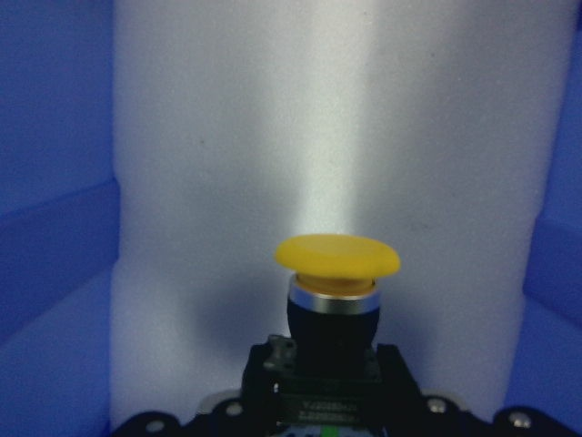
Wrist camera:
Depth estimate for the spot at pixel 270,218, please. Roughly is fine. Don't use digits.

seventeen centimetres

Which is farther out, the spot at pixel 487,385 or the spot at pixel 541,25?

the spot at pixel 487,385

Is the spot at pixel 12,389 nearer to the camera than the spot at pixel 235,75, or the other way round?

the spot at pixel 12,389

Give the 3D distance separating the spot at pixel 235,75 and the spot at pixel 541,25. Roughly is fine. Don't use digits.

twelve centimetres

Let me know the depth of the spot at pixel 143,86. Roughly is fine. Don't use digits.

sixteen centimetres

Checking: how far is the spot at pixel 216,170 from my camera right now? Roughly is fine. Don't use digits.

seventeen centimetres

